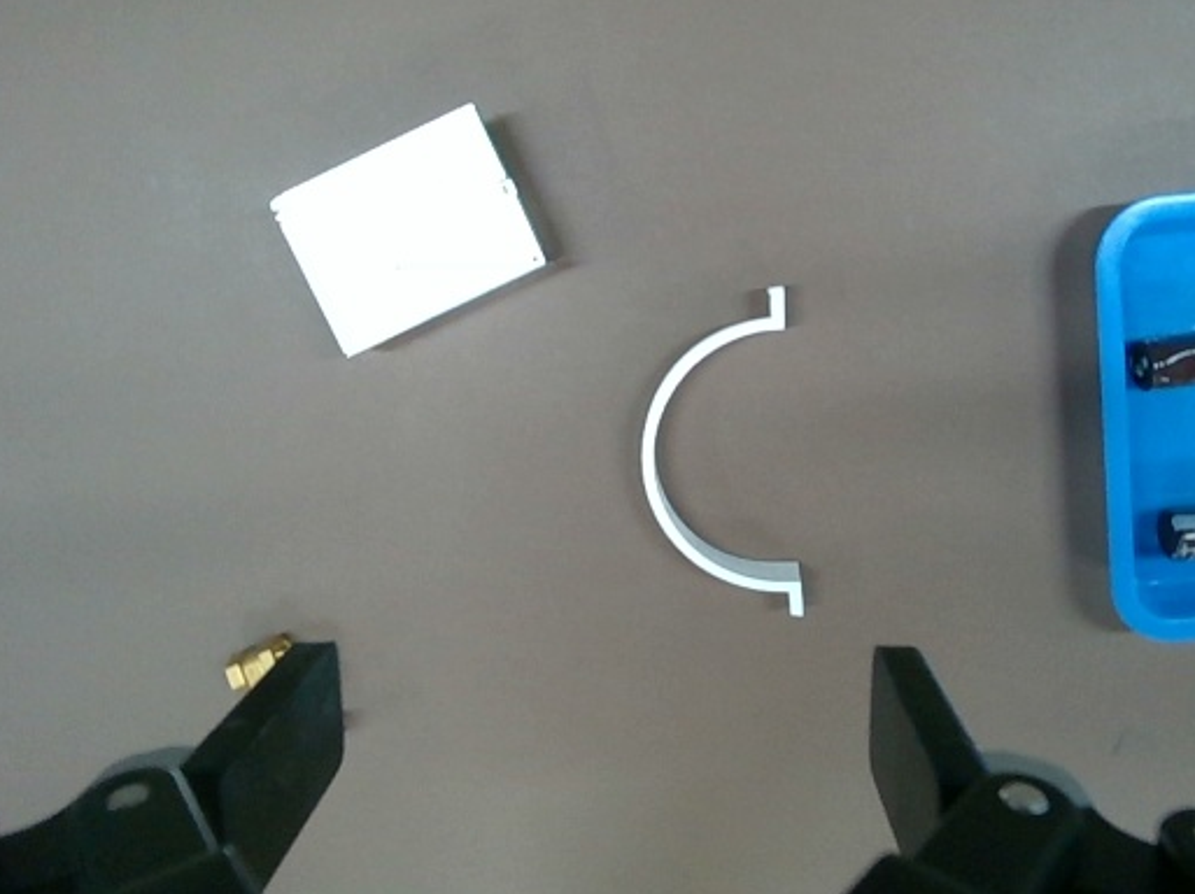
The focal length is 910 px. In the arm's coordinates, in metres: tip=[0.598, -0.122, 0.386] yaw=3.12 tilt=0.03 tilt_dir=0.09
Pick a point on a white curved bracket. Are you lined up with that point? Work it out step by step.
White curved bracket: at (653, 450)
Going straight down, the gripper lands at: (663, 403)
Error right in the picture ≈ -0.006 m
Error up in the picture ≈ -0.028 m
Picture right, in the arm's axes = (cos(yaw), sin(yaw)) = (cos(3.12), sin(3.12)) = (-1.000, 0.022)
Picture up, in the arm's axes = (-sin(yaw), cos(yaw)) = (-0.022, -1.000)
Move = error right * picture right + error up * picture up = -0.006 * (-1.000, 0.022) + (-0.028) * (-0.022, -1.000) = (0.007, 0.028) m
New position = tip + move = (0.598, -0.122) + (0.007, 0.028) = (0.605, -0.094) m
Distance to move = sqrt(0.007^2 + 0.028^2) = 0.029 m
Lined up (within 0.02 m)? 0.029 >= 0.02, so no
